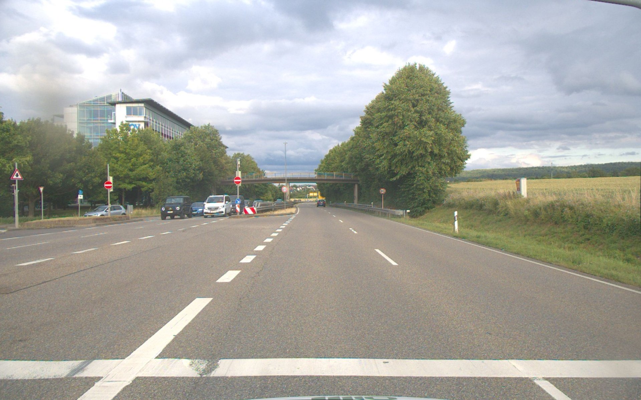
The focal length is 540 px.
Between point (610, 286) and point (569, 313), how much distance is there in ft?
9.41

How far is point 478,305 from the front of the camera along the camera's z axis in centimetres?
787

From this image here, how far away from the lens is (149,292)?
29.2 ft

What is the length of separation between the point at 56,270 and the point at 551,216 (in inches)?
785

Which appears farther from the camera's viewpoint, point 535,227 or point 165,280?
point 535,227

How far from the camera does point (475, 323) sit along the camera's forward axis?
670 centimetres

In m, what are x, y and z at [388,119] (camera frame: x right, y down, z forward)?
(5.66, -6.64, 48.30)

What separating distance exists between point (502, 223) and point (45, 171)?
45303 mm

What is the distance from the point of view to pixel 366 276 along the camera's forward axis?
10766mm

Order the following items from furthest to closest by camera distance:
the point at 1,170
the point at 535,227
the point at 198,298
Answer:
the point at 1,170 > the point at 535,227 > the point at 198,298

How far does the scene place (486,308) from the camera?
7674 mm

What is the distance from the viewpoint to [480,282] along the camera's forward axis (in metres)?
10.2

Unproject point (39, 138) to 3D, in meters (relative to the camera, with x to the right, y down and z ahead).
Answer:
(-29.84, -5.77, 56.16)

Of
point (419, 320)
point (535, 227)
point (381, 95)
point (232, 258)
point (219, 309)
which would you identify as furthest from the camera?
point (381, 95)

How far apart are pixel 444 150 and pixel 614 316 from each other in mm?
40764

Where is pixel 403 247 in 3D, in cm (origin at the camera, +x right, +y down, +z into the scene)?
(252, 157, 1742)

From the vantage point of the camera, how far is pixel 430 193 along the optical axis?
155 feet

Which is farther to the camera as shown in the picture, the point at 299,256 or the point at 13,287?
the point at 299,256

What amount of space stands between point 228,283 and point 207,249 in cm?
700

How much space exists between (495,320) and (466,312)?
533mm

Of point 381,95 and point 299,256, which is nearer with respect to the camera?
point 299,256

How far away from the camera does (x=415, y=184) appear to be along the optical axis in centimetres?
4659

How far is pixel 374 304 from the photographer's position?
7.87 metres
